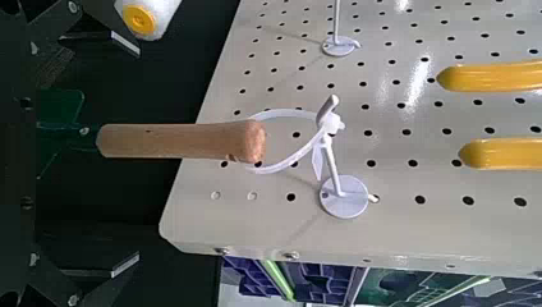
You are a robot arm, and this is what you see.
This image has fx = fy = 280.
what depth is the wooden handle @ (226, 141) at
12.2 cm

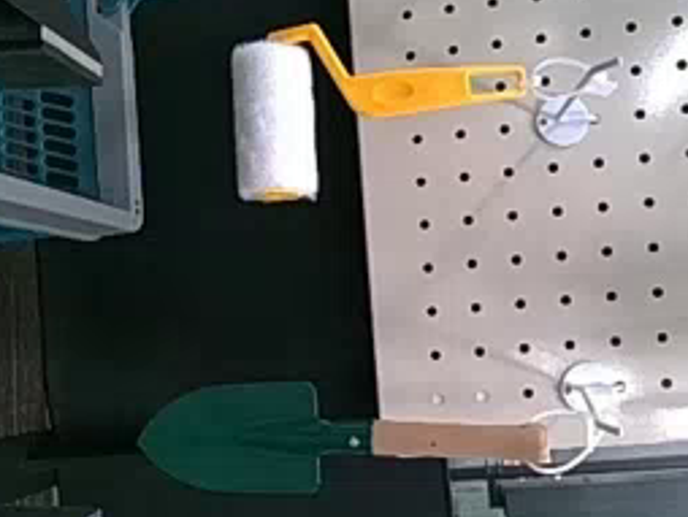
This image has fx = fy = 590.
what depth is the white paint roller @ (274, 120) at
30.4 cm

